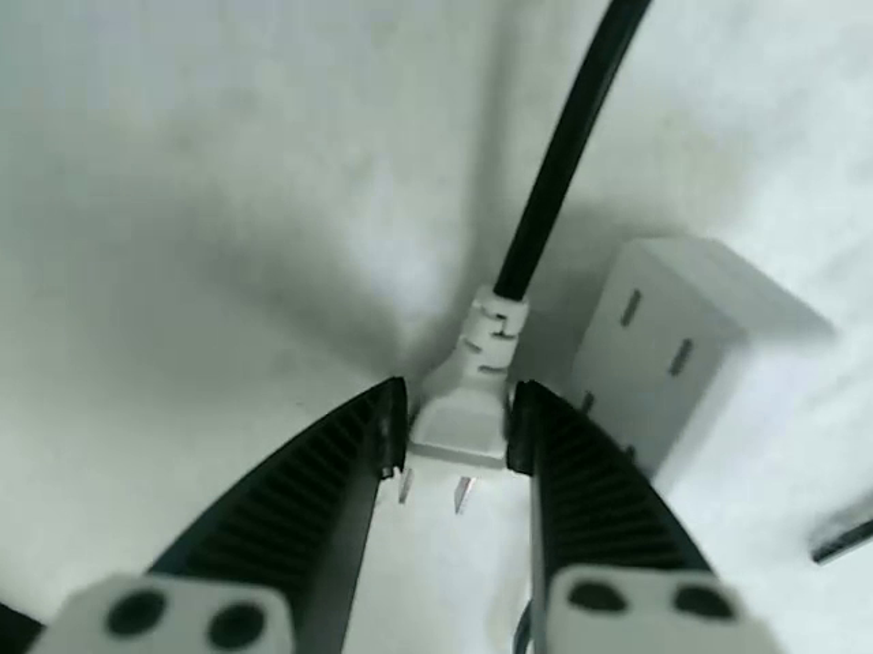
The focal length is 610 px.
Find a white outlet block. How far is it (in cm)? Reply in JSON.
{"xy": [699, 354], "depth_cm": 7.8}
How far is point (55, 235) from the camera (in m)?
0.105
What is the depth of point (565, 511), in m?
0.089
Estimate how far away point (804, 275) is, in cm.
10.7
